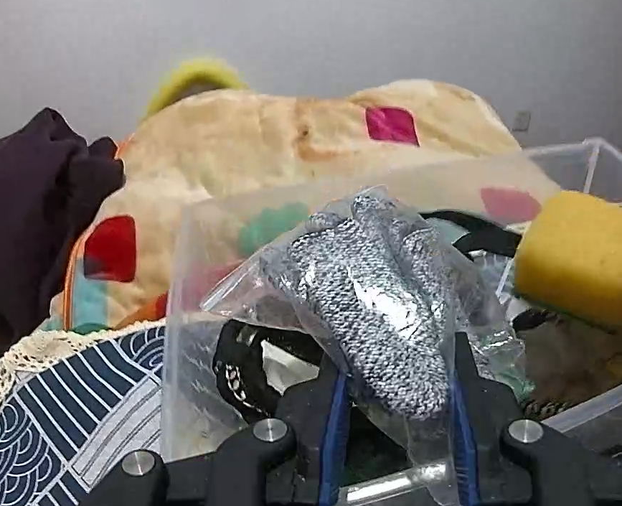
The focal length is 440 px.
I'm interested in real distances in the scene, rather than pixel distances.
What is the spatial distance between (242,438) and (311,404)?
0.02 metres

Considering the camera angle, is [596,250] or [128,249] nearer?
[596,250]

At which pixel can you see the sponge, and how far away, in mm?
[601,261], 106 mm

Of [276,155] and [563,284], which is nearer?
[563,284]

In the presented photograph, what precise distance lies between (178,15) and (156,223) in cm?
98.7

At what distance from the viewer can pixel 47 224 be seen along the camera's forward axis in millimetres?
508

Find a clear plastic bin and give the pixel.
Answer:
[615, 412]

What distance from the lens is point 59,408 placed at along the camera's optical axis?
21.7 centimetres

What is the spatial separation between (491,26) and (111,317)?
156.8 centimetres

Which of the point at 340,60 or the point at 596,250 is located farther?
the point at 340,60

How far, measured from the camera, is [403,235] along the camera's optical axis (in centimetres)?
12.3

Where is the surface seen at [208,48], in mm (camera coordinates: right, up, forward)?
(-352, 639, 1281)

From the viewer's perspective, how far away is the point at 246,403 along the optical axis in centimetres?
14.9

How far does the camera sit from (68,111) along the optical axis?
50.43 inches

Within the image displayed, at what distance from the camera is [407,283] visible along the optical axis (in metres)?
0.12

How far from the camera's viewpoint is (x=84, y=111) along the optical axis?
129.6 centimetres

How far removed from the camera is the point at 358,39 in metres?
1.35

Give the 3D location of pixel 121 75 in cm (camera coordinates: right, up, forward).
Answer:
(-64.2, 55.5, 126.5)
